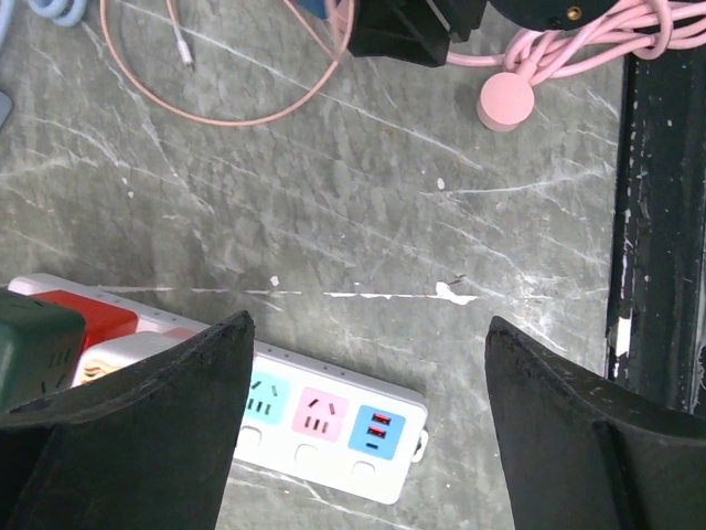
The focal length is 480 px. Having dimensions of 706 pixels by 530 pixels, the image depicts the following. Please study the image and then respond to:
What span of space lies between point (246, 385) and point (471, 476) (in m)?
0.288

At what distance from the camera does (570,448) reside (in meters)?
0.077

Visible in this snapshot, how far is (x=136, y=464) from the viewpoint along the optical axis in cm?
8.2

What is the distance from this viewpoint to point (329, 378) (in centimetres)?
33.3

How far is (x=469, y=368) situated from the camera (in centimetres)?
36.0

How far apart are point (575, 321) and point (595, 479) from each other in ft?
1.044

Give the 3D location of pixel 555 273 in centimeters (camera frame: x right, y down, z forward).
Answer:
(15.5, 0.6, 35.3)

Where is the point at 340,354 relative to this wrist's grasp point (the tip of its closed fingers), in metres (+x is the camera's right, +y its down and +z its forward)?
(-0.014, 0.050, 0.214)

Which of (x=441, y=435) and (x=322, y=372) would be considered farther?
(x=441, y=435)

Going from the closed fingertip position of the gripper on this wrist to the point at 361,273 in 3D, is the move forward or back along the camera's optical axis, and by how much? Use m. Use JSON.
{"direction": "forward", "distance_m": 0.209}

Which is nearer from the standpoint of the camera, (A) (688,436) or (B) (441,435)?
(A) (688,436)

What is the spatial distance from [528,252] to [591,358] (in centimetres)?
9.8

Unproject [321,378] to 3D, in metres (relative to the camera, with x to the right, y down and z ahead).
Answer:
(-0.021, 0.079, 0.333)

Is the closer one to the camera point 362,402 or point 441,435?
point 362,402

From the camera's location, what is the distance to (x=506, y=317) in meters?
0.356

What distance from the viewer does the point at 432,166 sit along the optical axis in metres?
0.351

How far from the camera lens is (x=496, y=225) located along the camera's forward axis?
352 mm

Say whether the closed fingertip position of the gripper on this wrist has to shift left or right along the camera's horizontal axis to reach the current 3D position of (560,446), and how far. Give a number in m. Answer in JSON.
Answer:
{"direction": "right", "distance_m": 0.031}

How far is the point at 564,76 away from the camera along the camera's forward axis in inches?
13.32

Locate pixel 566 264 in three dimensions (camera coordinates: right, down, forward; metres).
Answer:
(0.163, 0.000, 0.352)

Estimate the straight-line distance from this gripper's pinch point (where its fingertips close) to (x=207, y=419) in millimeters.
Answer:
56

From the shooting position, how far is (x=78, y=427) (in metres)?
0.068

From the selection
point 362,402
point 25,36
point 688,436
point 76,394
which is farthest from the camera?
point 25,36

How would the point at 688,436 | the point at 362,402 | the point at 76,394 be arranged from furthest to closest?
the point at 362,402, the point at 76,394, the point at 688,436

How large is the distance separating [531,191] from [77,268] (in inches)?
13.46

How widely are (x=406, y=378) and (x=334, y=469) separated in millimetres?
83

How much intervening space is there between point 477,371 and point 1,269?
362mm
